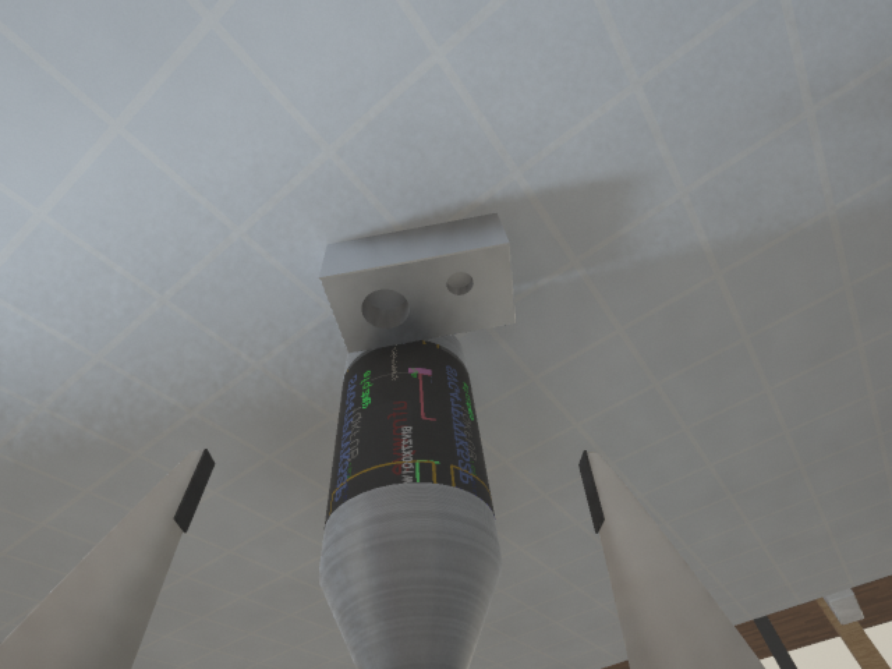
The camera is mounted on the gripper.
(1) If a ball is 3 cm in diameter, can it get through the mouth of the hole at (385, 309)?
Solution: No.
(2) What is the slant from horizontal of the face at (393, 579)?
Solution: 61 degrees.
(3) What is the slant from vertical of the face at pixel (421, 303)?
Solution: 90 degrees.
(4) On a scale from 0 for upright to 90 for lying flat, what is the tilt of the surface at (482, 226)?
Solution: 0 degrees.
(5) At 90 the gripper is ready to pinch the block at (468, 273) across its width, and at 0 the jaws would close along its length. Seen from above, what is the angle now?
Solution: 10 degrees.
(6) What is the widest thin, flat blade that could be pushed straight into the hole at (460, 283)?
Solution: 1 cm.
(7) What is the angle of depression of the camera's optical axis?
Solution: 52 degrees.
